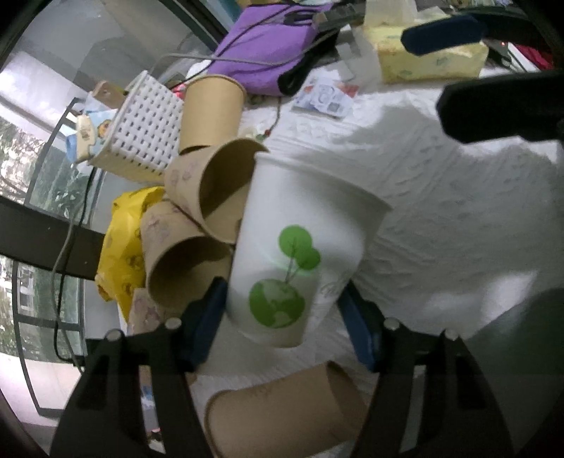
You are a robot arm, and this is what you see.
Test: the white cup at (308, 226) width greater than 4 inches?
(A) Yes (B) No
(B) No
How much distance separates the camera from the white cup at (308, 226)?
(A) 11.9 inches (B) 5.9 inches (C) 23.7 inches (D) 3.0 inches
(D) 3.0 inches
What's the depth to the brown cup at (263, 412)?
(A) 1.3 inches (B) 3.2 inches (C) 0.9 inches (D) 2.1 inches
(B) 3.2 inches
